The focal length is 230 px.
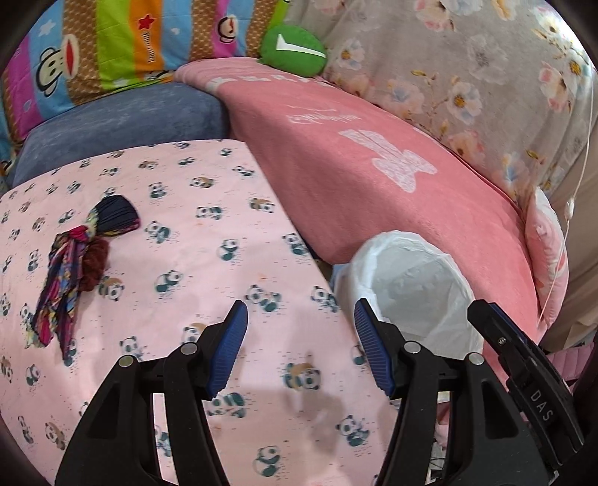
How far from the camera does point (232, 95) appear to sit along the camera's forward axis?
0.562 metres

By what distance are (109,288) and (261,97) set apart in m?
0.574

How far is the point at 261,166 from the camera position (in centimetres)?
58.4

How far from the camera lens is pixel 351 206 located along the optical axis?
1.448 feet

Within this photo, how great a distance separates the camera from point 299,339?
0.215 meters

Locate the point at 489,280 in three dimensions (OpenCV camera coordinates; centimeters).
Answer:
(35.4, 7.0, 31.8)

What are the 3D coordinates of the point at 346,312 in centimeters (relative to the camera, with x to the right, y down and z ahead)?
(5.4, 8.1, 25.4)

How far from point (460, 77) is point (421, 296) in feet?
2.853

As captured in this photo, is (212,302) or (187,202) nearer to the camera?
(212,302)

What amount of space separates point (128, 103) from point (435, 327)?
1.038 metres

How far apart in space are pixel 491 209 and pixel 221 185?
73.3 centimetres

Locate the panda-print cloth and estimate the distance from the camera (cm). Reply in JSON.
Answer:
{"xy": [194, 261], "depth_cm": 23.7}

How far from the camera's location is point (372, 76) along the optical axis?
84.0cm

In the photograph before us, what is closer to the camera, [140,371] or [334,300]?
[140,371]

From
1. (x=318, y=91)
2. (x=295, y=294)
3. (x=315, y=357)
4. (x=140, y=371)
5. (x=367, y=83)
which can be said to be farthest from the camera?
(x=367, y=83)

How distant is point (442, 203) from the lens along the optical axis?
0.429 metres

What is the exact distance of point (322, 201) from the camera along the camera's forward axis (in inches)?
19.20

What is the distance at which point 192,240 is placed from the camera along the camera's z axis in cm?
25.4
